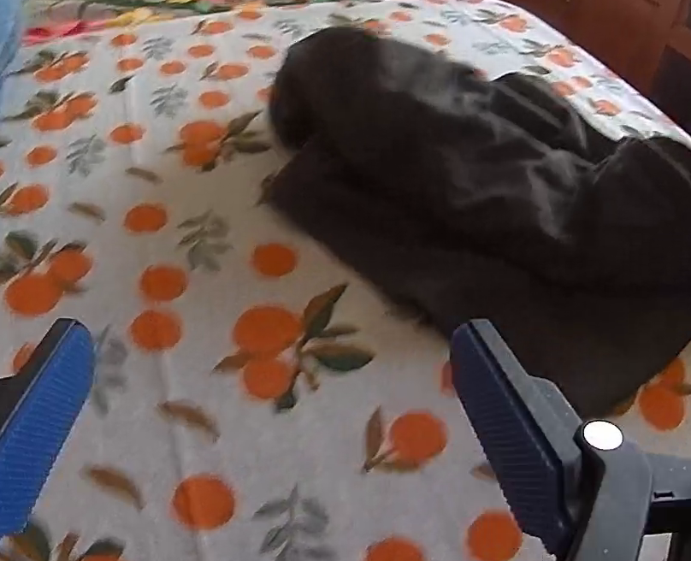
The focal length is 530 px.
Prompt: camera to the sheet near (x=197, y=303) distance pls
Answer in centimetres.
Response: Around 22.6 cm.

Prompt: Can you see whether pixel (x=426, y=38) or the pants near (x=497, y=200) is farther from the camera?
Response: Pixel (x=426, y=38), by depth.

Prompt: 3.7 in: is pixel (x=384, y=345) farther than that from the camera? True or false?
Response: True.

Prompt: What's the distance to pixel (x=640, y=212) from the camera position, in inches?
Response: Around 9.0 in.

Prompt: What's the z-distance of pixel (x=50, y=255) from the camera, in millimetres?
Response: Depth: 230 mm.

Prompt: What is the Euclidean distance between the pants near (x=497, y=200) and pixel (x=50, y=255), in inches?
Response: About 8.5 in apart.

